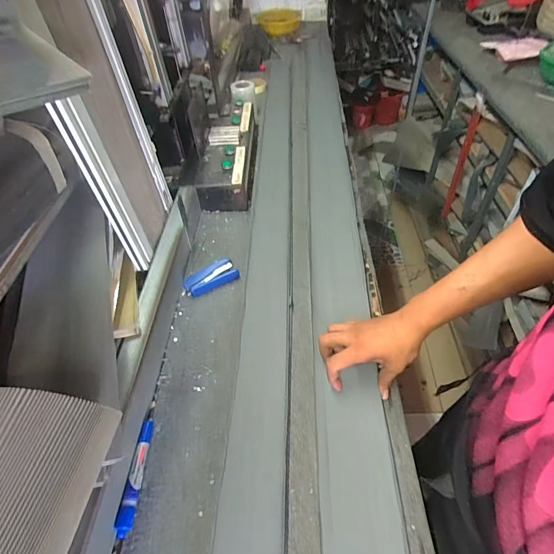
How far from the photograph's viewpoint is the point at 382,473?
18.98 inches

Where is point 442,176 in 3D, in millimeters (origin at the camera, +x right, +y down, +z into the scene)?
(748, -459, 1541)

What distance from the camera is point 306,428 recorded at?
530 mm

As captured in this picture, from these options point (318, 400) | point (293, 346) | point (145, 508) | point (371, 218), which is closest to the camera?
point (145, 508)

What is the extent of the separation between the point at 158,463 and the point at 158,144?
0.686 metres

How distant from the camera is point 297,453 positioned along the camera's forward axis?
0.508 m

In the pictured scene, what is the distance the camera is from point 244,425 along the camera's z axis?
543 mm

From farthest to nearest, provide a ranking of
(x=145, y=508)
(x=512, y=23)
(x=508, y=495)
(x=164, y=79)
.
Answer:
(x=512, y=23) → (x=164, y=79) → (x=145, y=508) → (x=508, y=495)

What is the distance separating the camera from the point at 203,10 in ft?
2.973

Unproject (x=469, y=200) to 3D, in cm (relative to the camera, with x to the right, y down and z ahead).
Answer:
(69.7, -27.7, 123.4)

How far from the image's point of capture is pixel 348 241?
1046 millimetres

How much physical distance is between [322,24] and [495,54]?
106.0cm

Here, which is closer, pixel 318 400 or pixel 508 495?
pixel 508 495

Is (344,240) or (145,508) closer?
(145,508)

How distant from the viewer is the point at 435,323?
1.546 ft

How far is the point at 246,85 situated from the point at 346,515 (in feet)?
3.918

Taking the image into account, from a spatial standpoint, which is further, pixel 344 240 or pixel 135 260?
pixel 344 240

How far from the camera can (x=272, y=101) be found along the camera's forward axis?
1.363 m

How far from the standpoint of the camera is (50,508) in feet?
1.015

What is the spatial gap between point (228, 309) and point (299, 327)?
0.145 meters

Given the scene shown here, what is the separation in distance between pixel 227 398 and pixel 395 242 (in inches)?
65.38

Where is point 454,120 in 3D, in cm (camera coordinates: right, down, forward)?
(68.9, -61.1, 131.7)

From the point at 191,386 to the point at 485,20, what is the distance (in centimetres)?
161.8
